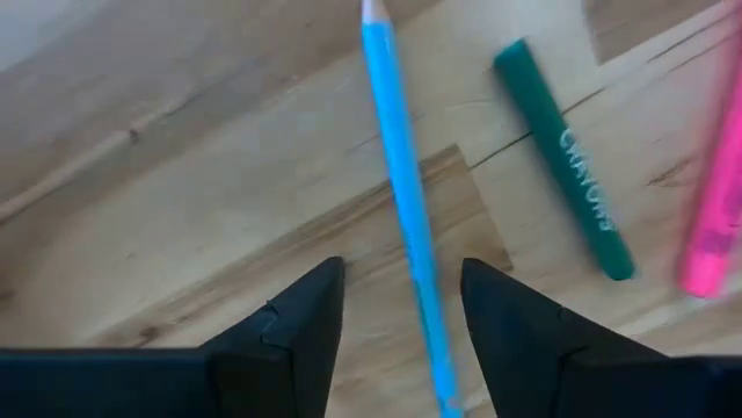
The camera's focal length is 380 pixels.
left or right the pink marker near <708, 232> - right
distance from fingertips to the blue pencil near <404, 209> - 0.023 m
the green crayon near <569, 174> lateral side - right
